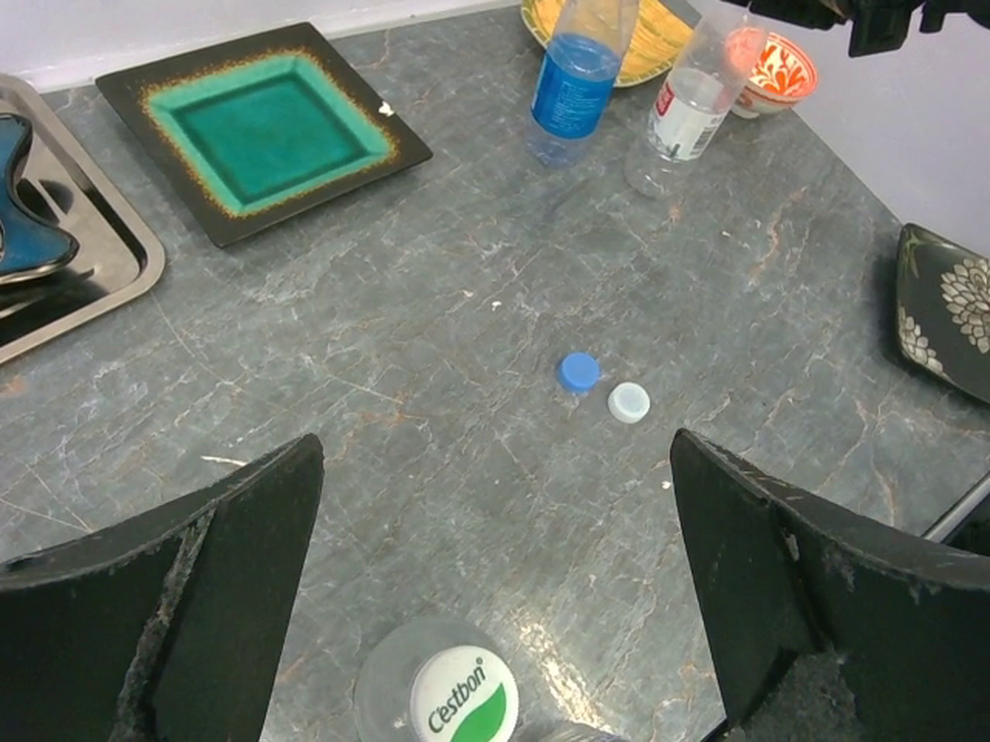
- If you crop this photo from the bottom edge upward, is the bottle at pixel 593,31 the last of the two to be cut away, compared with the blue cap at pixel 579,371?
= yes
- Rotating the picture 90 degrees counterclockwise, which would sit farther right, the bottle at pixel 593,31 or the blue cap at pixel 579,371?
= the blue cap
